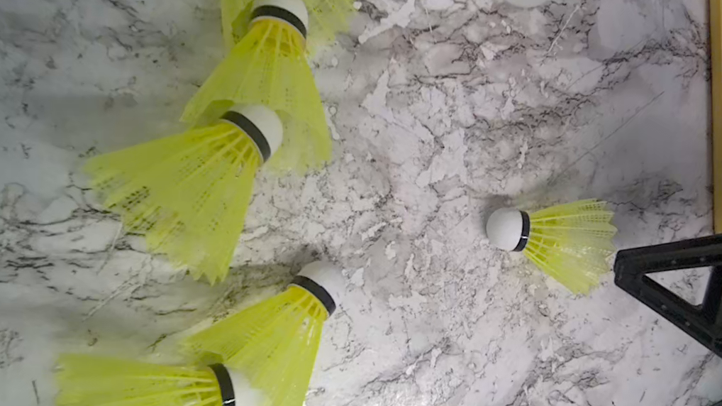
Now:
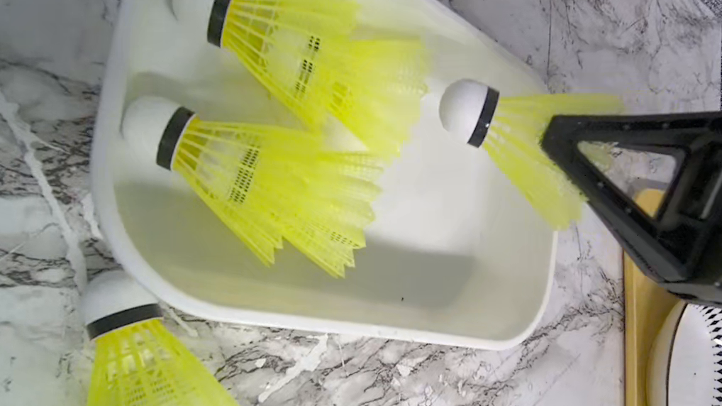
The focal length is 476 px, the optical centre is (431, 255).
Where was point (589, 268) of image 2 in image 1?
[671, 3]
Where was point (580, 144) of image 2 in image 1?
moved
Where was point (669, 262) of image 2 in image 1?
moved
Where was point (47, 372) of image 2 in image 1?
out of view
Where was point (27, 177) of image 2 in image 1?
out of view
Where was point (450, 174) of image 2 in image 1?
out of view
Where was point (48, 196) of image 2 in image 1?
out of view
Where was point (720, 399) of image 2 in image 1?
out of view
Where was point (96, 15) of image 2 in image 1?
out of view
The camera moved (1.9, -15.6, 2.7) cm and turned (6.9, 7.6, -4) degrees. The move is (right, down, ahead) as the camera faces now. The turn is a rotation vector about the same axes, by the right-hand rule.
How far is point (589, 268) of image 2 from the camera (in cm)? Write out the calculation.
Same point in image 1: (671, 3)
Lens distortion: small, but non-square pixels can throw off triangulation
Estimated depth ~ 44.8 cm
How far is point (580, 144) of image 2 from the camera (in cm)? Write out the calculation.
Same point in image 1: it moved, so can't triangulate
Estimated depth ~ 19.4 cm
